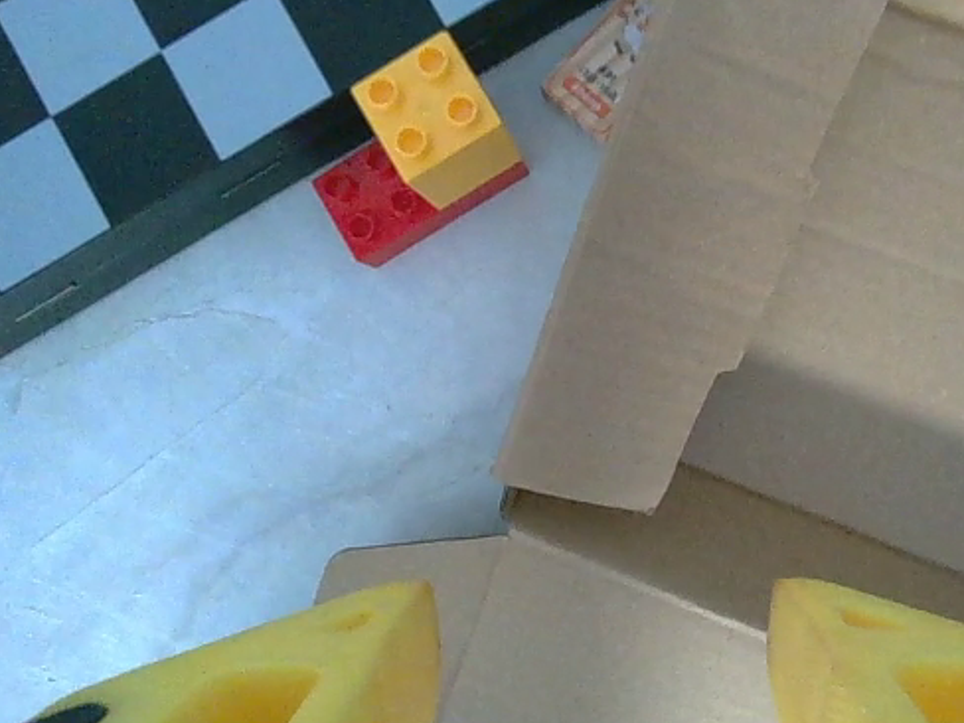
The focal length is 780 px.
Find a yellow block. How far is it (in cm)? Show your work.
Location: (425, 107)
Edge pixels: (397, 60), (475, 186)
Span in the image = sqrt((475 - 397)^2 + (186 - 60)^2) = 148 px
True span: about 4.4 cm
Distance = focal length * true span / span in the image = 780 * 4.4 / 148 = 23.2 cm
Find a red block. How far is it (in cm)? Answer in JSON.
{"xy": [378, 212], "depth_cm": 25.3}
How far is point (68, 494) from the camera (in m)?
0.273
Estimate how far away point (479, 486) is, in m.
0.266
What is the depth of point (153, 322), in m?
0.274
